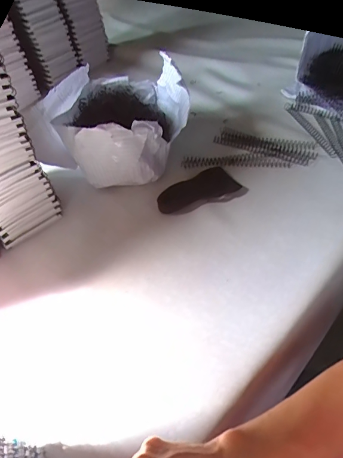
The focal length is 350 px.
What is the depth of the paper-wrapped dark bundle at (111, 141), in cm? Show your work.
Endpoints: (23, 115), (189, 115)
True size ≈ 27.1 cm
Size in pixels = 189 - 23 = 166 px
Distance from the camera = focal length · true size / size in pixels = 350 · 27.1 / 166 = 57.1 cm
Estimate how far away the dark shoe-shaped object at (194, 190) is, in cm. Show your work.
Endpoints: (158, 208), (238, 182)
True size ≈ 12.4 cm
Size in pixels = √((238 - 158)² + (208 - 182)²) = 84 px
Distance from the camera = focal length · true size / size in pixels = 350 · 12.4 / 84 = 51.7 cm
